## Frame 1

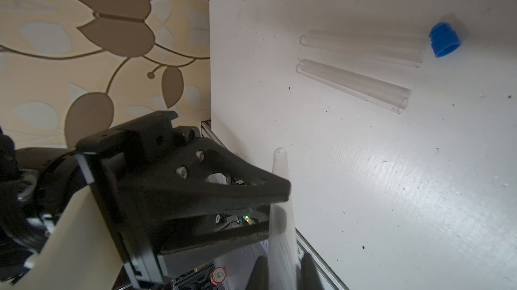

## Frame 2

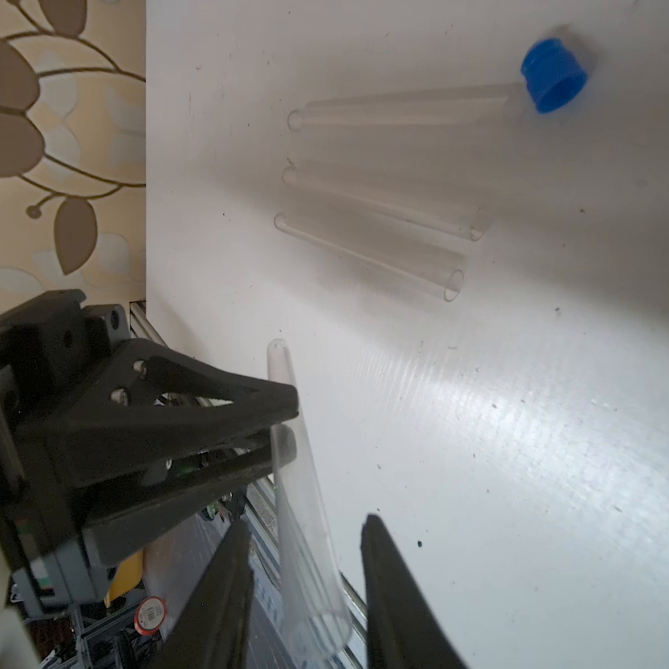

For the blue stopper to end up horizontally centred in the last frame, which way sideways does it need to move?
left

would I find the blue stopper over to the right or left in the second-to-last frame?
right

